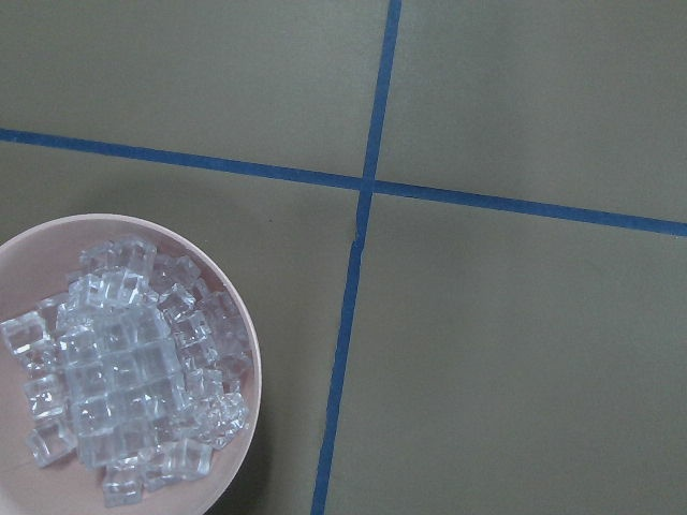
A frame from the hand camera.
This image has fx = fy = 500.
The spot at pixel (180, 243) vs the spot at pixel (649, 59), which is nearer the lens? The spot at pixel (180, 243)
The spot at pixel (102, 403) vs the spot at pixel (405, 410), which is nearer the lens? The spot at pixel (102, 403)
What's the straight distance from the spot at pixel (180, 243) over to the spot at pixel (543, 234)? 26.9 cm
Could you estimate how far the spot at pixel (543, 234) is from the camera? 38.8 cm
